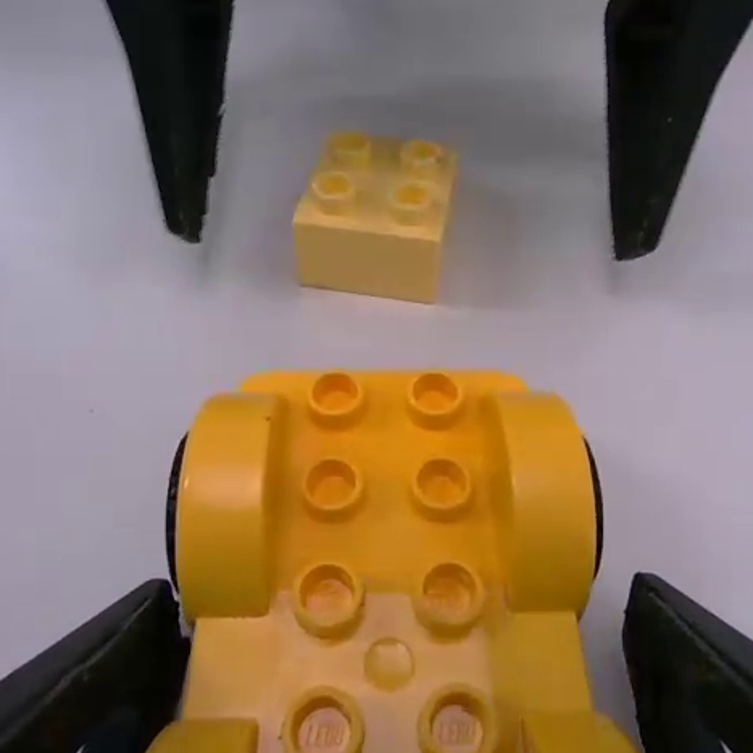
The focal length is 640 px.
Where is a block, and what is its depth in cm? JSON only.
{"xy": [373, 229], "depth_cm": 13.3}
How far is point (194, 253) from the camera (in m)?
0.15
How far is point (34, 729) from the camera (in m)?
0.06
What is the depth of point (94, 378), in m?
0.13
